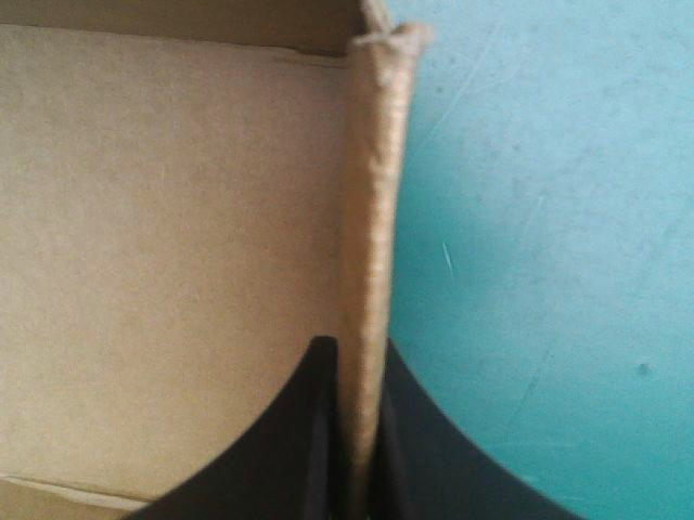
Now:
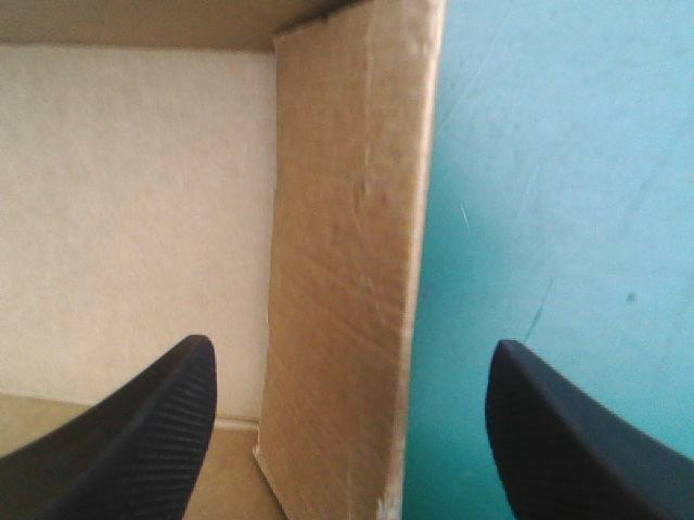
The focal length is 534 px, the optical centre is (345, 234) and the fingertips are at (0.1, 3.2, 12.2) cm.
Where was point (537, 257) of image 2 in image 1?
[533, 315]
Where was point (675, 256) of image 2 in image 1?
out of view
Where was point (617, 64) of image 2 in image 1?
[648, 69]
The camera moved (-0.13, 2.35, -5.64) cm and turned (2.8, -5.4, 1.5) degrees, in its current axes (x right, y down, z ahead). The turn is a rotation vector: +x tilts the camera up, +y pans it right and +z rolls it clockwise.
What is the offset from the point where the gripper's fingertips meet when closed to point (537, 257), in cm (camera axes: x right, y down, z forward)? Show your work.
Match in image 1: (533, 315)
Lens distortion: small
With the camera's turn undone = (533, 315) rotated by (-2.8, 5.4, -1.5) degrees = (596, 340)
Shift in y = 340 − 257 = 83 px
Pixels from centre = 340 − 234 = 106 px
Depth = (focal length × move down − pixels from centre × move ahead) ÷ shift = (534 × 2.35 − 106 × (-5.64)) ÷ 83 = (1254.9 − (-597.84)) ÷ 83 = 1852.74 ÷ 83 = 22.3 cm
Right of the camera = (x − centre x) × depth ÷ focal length = (537 − 345) × 22.3 ÷ 534 = 8.0 cm
Down from the camera = (y − centre y) × depth ÷ focal length = (257 − 234) × 22.3 ÷ 534 = 1.0 cm
From the fingertips = (right, down, depth) − fingertips = (8.0, 1.0, 22.3) − (0.1, 3.2, 12.2) = (7.9, -2.2, 10.1) cm
Between the fingers? no
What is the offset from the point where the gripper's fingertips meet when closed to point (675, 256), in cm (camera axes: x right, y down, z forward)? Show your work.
Match in image 1: out of view, so can't triangulate
Estimated depth ≈ 21.9 cm
Right of the camera ≈ 13.3 cm
Down from the camera ≈ 0.9 cm
From the fingertips = (right, down, depth) − fingertips = (13.3, 0.9, 21.9) − (0.1, 3.2, 12.2) = (13.2, -2.3, 9.7) cm
Between the fingers? no
